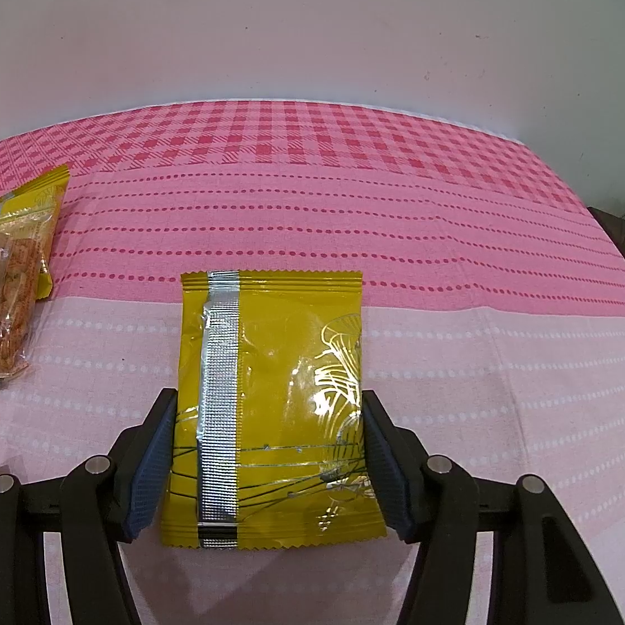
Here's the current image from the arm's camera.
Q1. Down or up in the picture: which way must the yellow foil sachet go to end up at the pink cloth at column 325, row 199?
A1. up

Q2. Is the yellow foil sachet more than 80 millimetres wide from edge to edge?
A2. no

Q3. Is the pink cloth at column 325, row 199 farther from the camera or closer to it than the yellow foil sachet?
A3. farther

